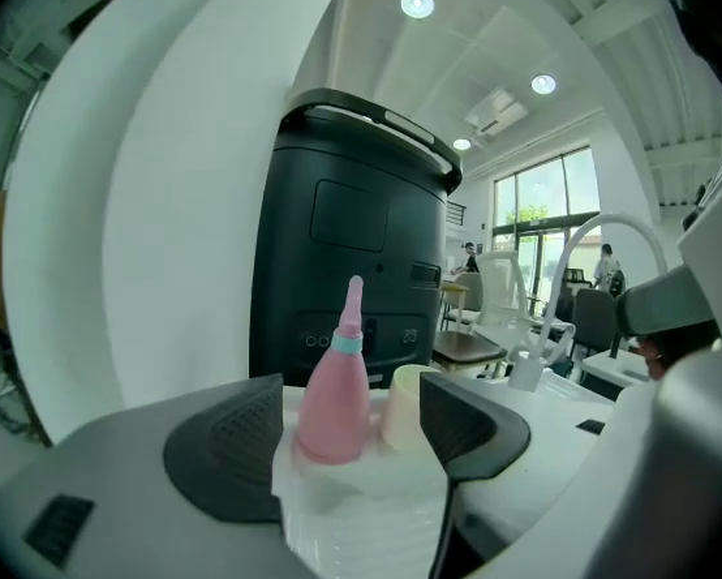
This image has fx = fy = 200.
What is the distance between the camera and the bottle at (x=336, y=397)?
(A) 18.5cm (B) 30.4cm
A
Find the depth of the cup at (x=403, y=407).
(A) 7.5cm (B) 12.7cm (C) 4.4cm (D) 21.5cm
D
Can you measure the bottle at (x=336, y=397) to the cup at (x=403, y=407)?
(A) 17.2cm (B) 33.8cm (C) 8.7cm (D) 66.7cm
C
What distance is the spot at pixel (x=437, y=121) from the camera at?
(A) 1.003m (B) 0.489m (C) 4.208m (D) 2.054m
C
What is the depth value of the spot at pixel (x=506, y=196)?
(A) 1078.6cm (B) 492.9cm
B
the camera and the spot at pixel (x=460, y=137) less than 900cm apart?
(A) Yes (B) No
A
